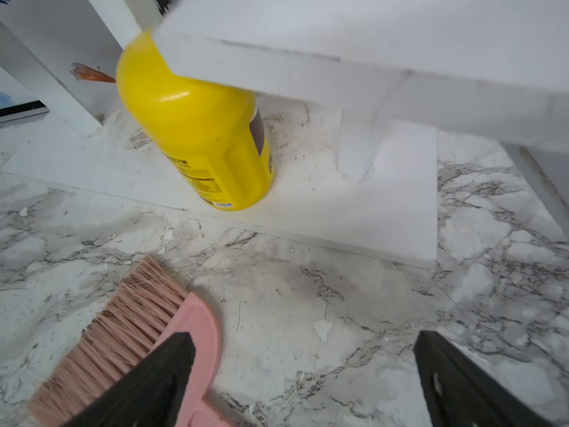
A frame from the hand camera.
[request] I want the one farther from the camera, point <167, 369> or point <58, 100>.
(A) point <58, 100>
(B) point <167, 369>
[reply] A
[request] Along the viewing direction, how far away is point <144, 409>?
(A) 72 millimetres
(B) 35 millimetres
[reply] A
[request] Of point <551, 233> and point <553, 371>, which one is farther from the camera?
(A) point <553, 371>
(B) point <551, 233>
[reply] B
